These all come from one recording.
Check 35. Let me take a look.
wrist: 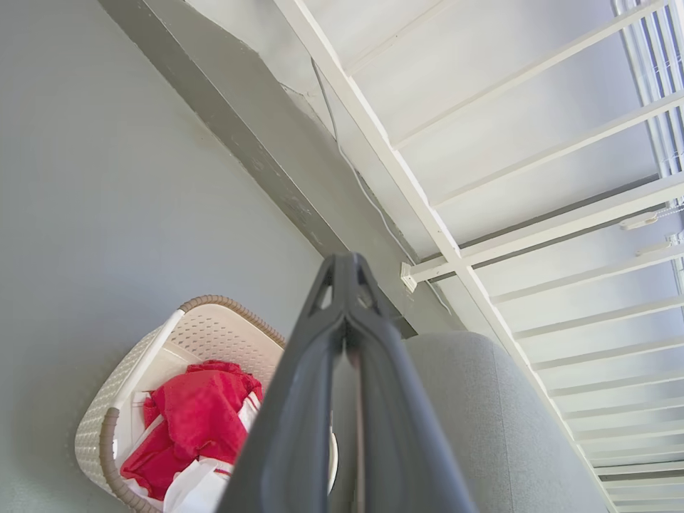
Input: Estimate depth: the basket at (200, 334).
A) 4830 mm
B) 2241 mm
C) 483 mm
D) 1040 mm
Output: C
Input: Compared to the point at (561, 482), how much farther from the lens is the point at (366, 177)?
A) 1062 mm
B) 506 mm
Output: B
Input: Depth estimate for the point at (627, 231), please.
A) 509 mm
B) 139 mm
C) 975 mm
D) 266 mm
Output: C
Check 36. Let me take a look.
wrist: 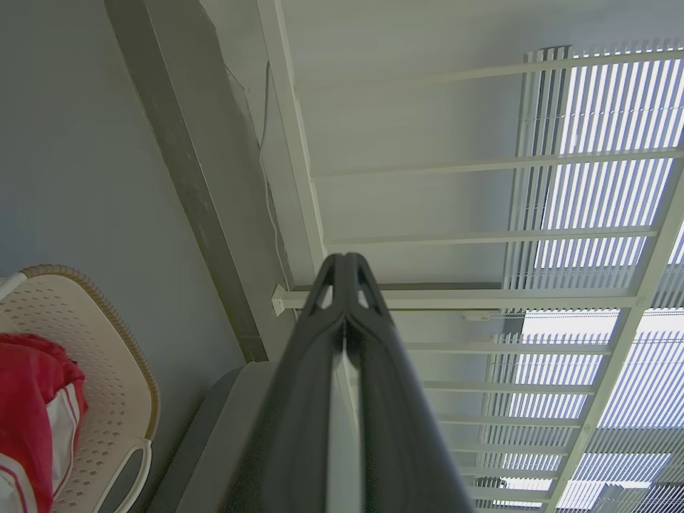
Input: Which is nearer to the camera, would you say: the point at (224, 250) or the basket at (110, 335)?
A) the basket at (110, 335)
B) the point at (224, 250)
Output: A
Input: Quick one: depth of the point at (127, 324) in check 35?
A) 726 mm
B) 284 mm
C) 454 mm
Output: C
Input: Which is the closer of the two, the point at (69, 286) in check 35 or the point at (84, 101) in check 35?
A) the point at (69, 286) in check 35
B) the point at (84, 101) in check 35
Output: A
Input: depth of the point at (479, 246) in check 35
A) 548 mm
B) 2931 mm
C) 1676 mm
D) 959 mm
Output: D
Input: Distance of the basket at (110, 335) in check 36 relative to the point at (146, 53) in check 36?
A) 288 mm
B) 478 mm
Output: B
